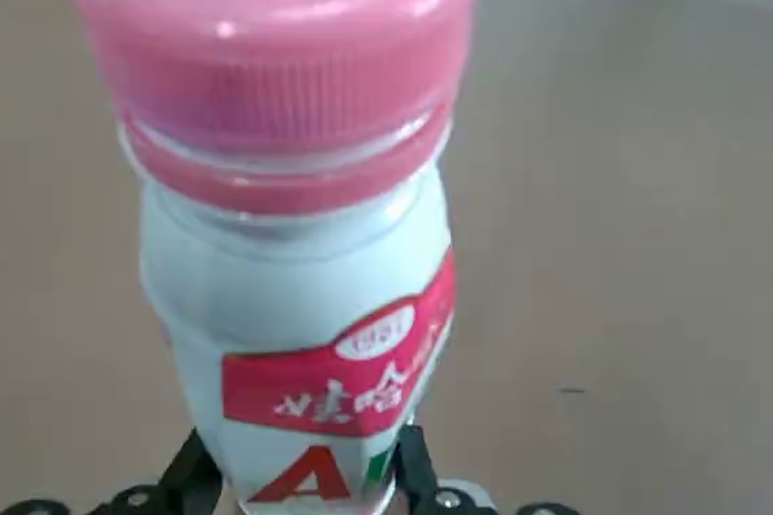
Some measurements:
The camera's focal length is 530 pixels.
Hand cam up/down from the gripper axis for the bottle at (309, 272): up
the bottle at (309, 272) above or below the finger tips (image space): above
